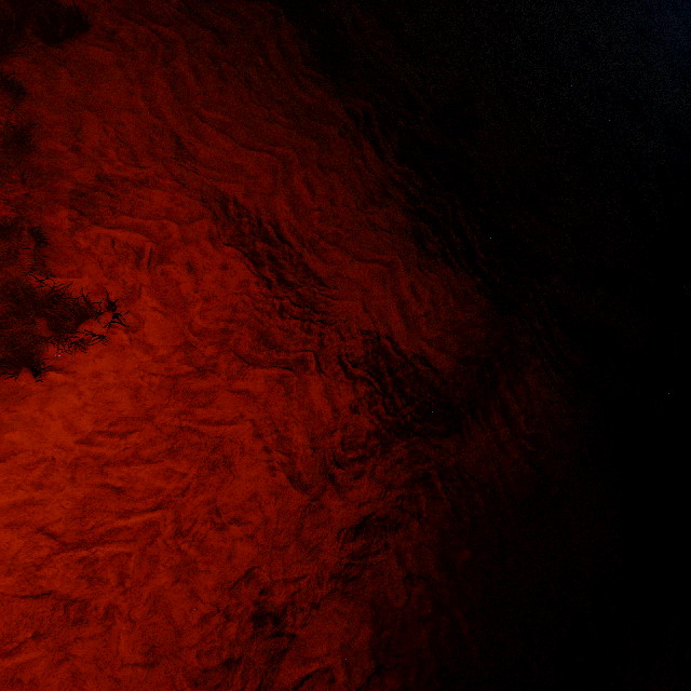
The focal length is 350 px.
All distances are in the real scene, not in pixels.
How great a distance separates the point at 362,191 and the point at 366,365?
1828mm

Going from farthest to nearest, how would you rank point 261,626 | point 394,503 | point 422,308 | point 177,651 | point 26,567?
point 422,308, point 394,503, point 261,626, point 177,651, point 26,567

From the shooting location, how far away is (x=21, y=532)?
1.76 m

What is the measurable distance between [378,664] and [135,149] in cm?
404

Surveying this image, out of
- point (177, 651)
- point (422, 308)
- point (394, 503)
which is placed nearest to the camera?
point (177, 651)

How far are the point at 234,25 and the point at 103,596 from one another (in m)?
4.80

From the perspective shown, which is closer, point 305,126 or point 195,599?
point 195,599

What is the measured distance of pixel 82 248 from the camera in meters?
2.29

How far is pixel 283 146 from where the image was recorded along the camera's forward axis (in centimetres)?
324

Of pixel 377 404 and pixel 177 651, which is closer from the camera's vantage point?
pixel 177 651

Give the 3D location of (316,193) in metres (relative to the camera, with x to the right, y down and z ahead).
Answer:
(-0.27, -1.42, 3.23)

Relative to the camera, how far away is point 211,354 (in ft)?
7.88

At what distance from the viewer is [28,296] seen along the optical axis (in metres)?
1.98

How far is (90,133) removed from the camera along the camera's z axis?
2.52 meters

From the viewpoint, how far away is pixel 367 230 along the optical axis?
11.1 ft

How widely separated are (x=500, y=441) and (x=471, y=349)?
0.91m

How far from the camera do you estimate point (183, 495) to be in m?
2.09

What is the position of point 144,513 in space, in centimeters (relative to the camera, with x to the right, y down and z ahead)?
(-116, 96, 199)

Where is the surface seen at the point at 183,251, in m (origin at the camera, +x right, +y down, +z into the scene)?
(-1.19, -0.69, 2.52)

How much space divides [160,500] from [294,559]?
3.01 feet

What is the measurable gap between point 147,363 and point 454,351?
2.59m

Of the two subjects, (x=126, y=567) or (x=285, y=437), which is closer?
(x=126, y=567)

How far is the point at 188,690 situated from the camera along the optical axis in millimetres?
1830
